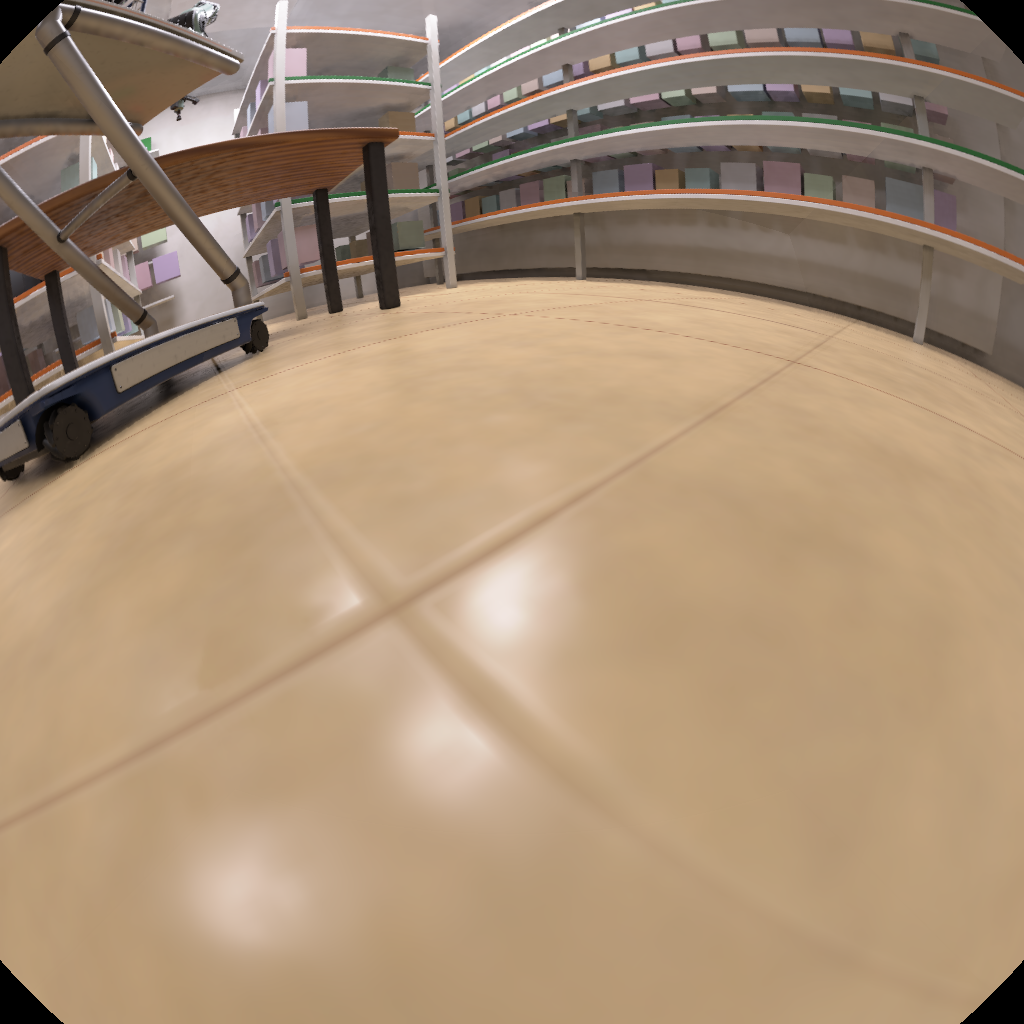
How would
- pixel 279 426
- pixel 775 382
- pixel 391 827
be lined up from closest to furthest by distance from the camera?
pixel 391 827
pixel 279 426
pixel 775 382

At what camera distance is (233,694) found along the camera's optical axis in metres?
0.108

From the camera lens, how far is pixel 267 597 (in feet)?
0.487

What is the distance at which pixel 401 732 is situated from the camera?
101 mm

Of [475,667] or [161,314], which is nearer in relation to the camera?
[475,667]

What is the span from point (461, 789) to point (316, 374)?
0.559 metres

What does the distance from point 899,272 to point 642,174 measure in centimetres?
184.7

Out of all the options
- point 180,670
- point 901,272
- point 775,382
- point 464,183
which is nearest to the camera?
point 180,670

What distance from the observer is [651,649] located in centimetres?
12.0

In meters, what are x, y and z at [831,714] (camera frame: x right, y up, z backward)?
(0.097, -0.062, -0.087)

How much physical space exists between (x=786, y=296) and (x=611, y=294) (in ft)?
6.289

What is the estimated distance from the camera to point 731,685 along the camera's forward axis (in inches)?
4.11

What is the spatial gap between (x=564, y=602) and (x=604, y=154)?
3.257 metres

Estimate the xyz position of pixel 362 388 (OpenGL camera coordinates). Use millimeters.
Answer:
(-159, 131, -403)

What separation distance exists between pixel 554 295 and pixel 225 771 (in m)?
1.525

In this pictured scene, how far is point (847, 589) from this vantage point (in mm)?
127

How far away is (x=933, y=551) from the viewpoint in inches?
5.27

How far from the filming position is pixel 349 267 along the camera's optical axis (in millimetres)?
2072

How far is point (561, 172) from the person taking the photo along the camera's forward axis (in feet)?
9.161

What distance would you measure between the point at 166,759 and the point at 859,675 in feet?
0.761

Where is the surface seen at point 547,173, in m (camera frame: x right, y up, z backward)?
(0.330, 3.142, -2.891)

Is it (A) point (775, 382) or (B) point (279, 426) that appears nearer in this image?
(B) point (279, 426)

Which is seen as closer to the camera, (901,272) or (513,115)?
(901,272)
